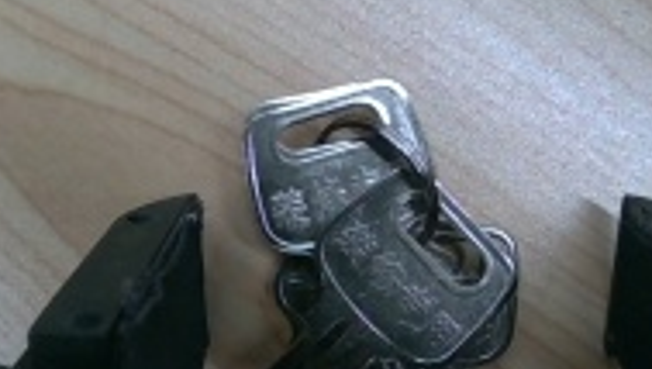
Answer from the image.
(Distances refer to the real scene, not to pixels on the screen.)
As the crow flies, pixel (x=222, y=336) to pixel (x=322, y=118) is 3 cm.
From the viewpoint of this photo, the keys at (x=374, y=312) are 10 cm away.
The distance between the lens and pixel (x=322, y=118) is 11 cm.
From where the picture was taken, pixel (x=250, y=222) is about 11 cm away.
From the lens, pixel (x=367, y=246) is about 10 cm away.
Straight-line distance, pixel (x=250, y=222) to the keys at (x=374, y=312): 2 cm.
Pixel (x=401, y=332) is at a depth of 10 cm.
